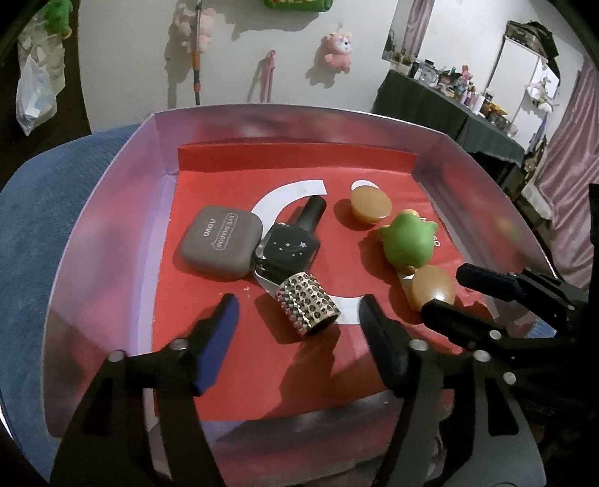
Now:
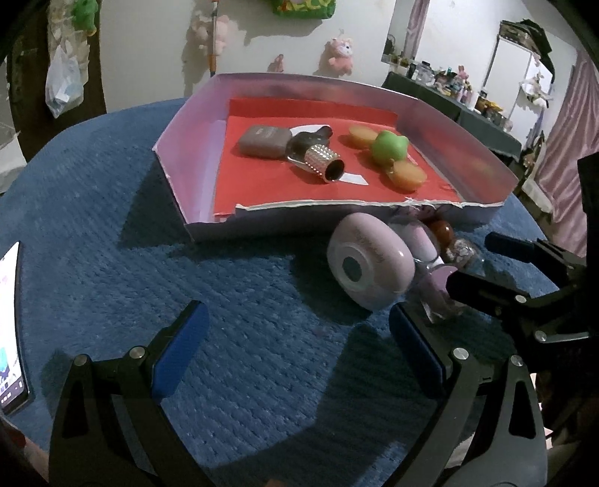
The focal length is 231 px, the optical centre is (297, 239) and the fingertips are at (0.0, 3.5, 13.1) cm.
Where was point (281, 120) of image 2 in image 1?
[255, 175]
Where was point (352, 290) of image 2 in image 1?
out of view
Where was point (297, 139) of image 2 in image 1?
[268, 254]
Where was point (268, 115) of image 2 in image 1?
[237, 167]
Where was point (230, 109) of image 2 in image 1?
[179, 163]
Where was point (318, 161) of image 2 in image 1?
[294, 319]
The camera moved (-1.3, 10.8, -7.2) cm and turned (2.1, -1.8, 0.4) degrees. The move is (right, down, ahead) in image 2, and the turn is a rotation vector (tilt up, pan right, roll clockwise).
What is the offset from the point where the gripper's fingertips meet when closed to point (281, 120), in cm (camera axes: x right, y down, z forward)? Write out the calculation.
In image 1: (255, 175)
Lens distortion: too large to triangulate
Depth ≈ 28.1 cm
Right of the camera ≈ -2.2 cm
Down from the camera ≈ -16.0 cm
From the fingertips = (right, down, depth) - fingertips = (-2.2, -16.0, 28.1) - (0.0, 3.5, 13.1) = (-2.2, -19.5, 15.0) cm
Between the fingers? no
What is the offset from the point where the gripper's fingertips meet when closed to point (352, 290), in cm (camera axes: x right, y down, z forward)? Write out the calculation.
In image 1: out of view, so can't triangulate
Depth ≈ 11.8 cm
Right of the camera = (x - centre x) * depth / focal length = (352 - 297) * 11.8 / 231 = 2.8 cm
Down from the camera = (y - centre y) * depth / focal length = (290 - 239) * 11.8 / 231 = 2.6 cm
From the fingertips = (right, down, depth) - fingertips = (2.8, 2.6, 11.8) - (0.0, 3.5, 13.1) = (2.8, -0.9, -1.3) cm
Between the fingers? maybe
